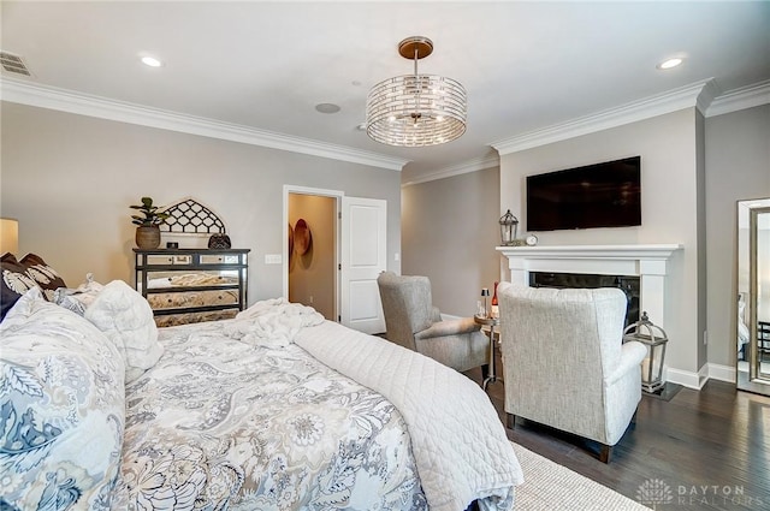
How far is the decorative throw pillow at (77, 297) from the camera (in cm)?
161.6
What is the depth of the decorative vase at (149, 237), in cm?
344.9
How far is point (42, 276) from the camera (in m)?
1.966
